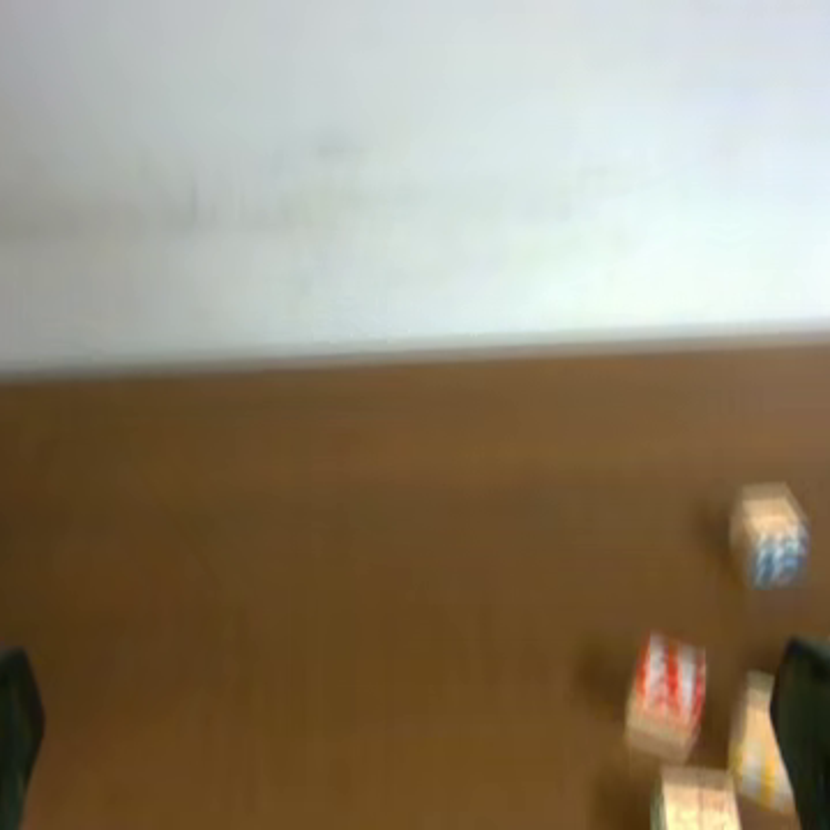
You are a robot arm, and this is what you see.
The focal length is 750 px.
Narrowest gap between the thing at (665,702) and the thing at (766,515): 0.062m
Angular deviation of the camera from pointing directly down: 49°
